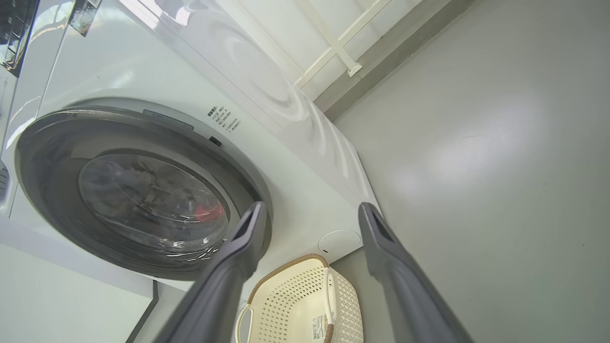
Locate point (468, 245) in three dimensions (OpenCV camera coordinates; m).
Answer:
(0.326, 0.151, 0.452)

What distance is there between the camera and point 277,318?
63.5 centimetres

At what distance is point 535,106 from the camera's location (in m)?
0.493

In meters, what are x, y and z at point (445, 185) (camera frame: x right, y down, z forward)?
(0.343, 0.040, 0.556)

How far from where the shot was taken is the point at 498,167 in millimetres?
487

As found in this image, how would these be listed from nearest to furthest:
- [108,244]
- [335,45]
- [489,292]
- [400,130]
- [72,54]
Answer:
[72,54] → [489,292] → [108,244] → [400,130] → [335,45]

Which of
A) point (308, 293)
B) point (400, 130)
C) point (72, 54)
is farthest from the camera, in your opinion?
point (400, 130)

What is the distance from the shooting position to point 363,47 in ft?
3.863

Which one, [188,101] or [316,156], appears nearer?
[188,101]

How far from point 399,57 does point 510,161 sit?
2.290ft

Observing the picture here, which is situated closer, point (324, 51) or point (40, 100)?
point (40, 100)

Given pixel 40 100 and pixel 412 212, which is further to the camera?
pixel 412 212

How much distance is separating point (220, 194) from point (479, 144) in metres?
0.592

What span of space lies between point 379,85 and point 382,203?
1.980 ft

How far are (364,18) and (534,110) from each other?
0.765 metres

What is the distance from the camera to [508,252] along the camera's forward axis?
39.9 centimetres

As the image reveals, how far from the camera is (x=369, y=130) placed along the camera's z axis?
2.983ft

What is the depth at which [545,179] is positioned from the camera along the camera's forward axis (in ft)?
1.356

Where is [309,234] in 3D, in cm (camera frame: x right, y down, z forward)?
(1.5, 15.7, 56.3)

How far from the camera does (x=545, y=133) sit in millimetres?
451

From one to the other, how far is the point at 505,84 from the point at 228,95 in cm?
67.5

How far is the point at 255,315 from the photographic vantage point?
0.596m

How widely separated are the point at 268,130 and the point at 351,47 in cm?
100.1
